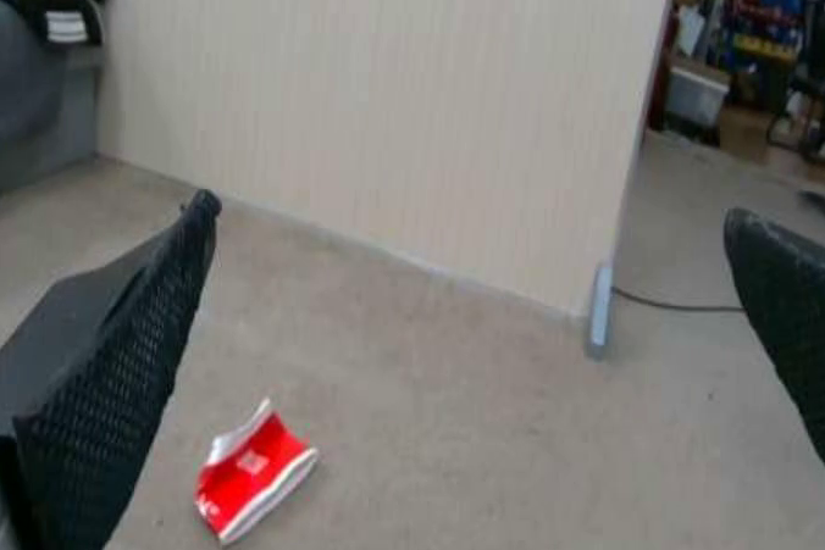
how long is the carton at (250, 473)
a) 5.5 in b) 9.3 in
a

